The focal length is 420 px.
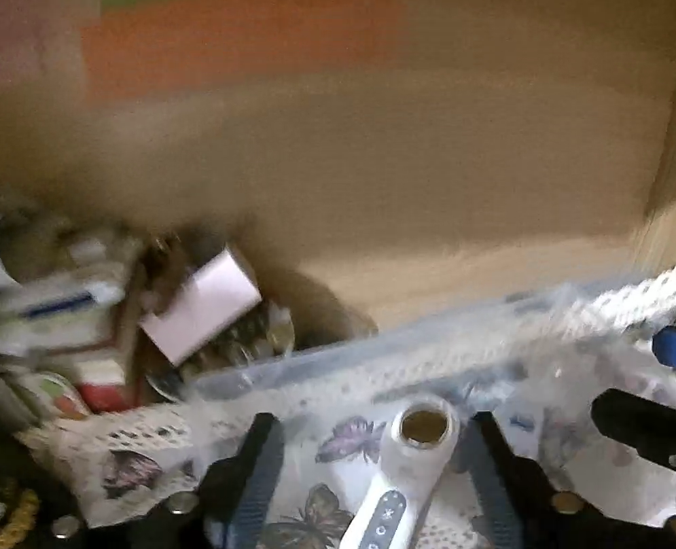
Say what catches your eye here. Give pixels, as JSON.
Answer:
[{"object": "clear plastic bin", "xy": [308, 364]}]

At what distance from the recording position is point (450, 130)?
29.5 centimetres

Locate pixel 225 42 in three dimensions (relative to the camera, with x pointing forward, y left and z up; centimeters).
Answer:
(22.6, 7.2, 14.6)

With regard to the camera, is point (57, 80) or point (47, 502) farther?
point (57, 80)

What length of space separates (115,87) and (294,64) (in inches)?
4.59

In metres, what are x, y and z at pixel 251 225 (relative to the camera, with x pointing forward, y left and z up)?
(0.299, 0.063, 0.036)

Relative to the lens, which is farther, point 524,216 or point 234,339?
point 524,216

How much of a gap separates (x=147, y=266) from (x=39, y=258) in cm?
7.4

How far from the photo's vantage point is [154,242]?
278 mm

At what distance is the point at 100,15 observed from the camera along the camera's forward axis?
19.1 cm

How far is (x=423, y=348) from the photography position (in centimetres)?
29.1

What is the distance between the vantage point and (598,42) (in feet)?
0.88

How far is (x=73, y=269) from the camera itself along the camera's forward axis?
0.20m

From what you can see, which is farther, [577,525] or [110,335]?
[110,335]

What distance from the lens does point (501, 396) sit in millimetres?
275

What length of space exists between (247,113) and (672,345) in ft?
0.89

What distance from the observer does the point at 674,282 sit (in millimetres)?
337

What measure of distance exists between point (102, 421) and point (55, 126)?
0.19 meters
